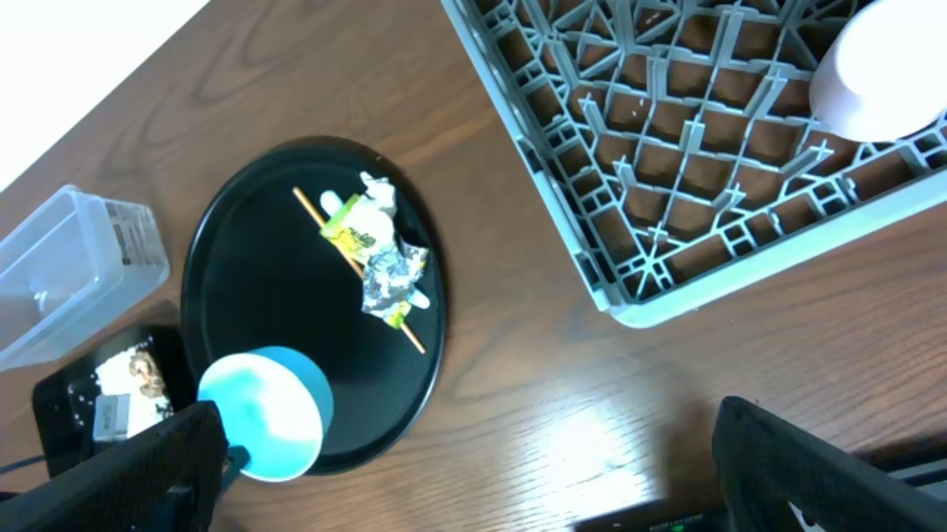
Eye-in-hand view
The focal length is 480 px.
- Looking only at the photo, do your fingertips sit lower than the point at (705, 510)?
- no
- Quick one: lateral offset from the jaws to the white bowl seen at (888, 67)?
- right by 22.3 cm
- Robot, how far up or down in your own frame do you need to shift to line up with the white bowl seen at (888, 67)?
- up by 6.1 cm
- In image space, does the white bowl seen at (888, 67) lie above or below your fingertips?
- above
